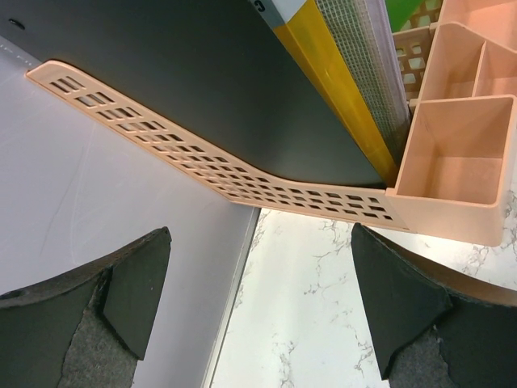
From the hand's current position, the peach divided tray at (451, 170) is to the right.
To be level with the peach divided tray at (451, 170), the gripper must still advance 12.9 centimetres.
